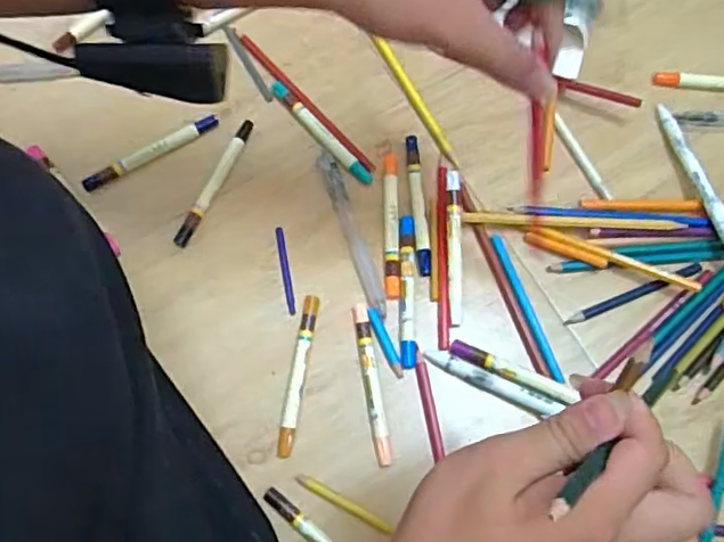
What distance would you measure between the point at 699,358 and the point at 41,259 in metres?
0.42

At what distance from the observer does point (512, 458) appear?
0.27 metres

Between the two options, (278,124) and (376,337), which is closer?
(376,337)

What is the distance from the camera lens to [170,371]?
1.495ft

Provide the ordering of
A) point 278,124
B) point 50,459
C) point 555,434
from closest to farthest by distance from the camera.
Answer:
point 555,434 < point 50,459 < point 278,124

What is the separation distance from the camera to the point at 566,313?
1.546 ft

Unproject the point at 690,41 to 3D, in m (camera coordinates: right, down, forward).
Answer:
(0.266, -0.186, 0.538)

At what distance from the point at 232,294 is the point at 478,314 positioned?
0.574ft

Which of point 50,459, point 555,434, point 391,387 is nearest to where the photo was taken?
point 555,434

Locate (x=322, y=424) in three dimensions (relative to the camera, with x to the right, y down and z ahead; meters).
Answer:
(-0.027, 0.103, 0.449)

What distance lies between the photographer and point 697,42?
0.54m

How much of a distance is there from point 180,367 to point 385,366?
0.14 meters

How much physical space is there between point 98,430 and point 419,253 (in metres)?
0.24

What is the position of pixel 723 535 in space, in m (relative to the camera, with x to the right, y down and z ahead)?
(0.233, 0.171, 0.427)

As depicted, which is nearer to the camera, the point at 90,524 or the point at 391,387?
the point at 90,524

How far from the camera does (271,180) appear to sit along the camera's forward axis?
0.50m

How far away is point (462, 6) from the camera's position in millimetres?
292

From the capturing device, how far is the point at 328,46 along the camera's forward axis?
1.753 ft

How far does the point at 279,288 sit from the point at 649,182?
11.33 inches

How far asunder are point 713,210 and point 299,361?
12.31 inches

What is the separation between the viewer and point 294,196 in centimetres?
49.5

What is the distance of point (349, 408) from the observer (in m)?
0.45

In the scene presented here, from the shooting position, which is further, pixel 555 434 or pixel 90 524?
pixel 90 524
